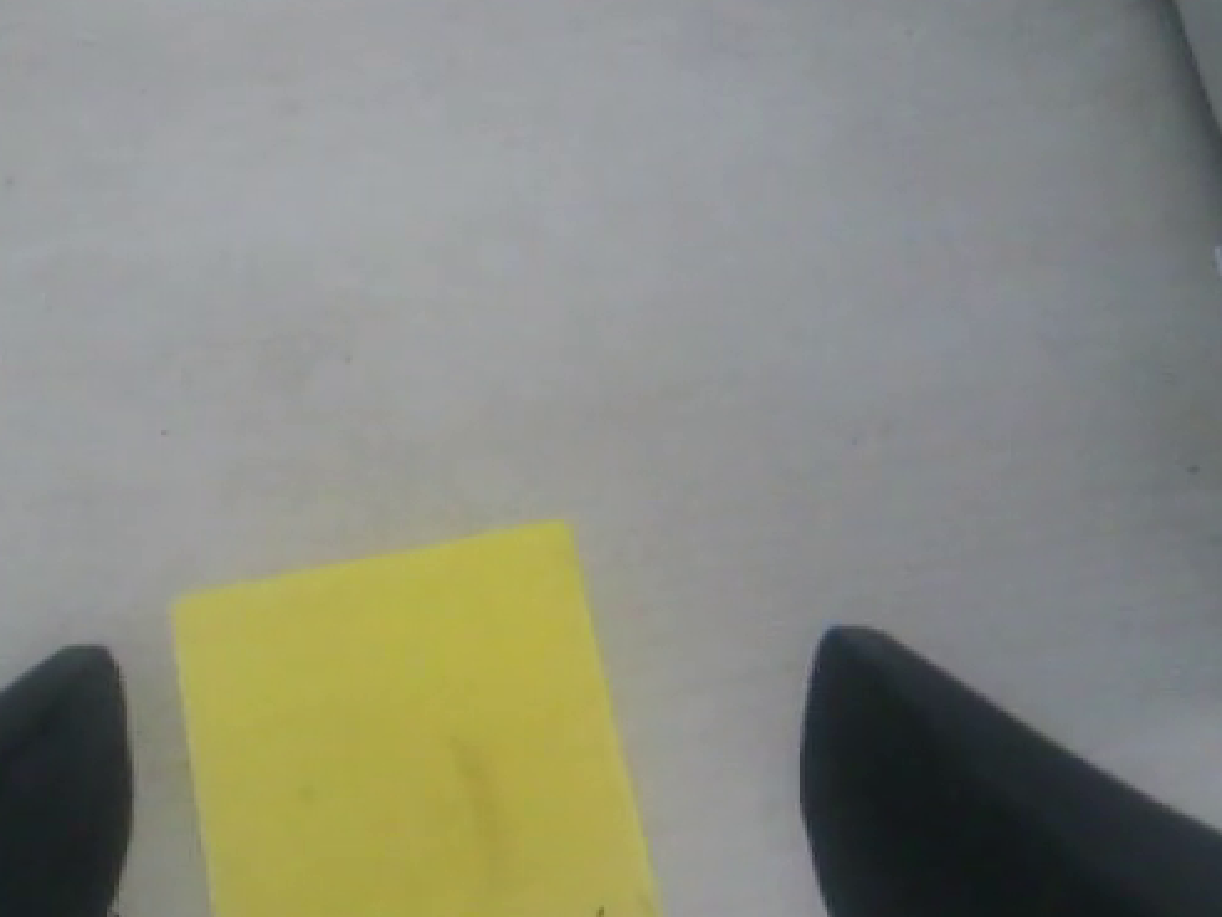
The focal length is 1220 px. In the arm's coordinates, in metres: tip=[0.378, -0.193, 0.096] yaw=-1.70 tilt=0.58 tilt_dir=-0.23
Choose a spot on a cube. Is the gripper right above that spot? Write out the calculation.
Cube: at (413, 771)
Where the gripper would land: (468, 773)
Gap right in the image ≈ -0.008 m
Gap up in the image ≈ 0.001 m
Image right, in the arm's axes = (cos(yaw), sin(yaw)) = (cos(-1.70), sin(-1.70)) = (-0.129, -0.992)
Image up, in the arm's axes = (-sin(yaw), cos(yaw)) = (0.992, -0.129)
Move = gap right × image right + gap up × image up = -0.008 × (-0.129, -0.992) + 0.001 × (0.992, -0.129) = (0.002, 0.008) m
Goal = tip + move = (0.378, -0.193) + (0.002, 0.008) = (0.380, -0.185) m
Length of the move = √(0.002² + 0.008²) = 0.008 m
Lined up (within 0.02 m)? 0.008 < 0.02, so yes
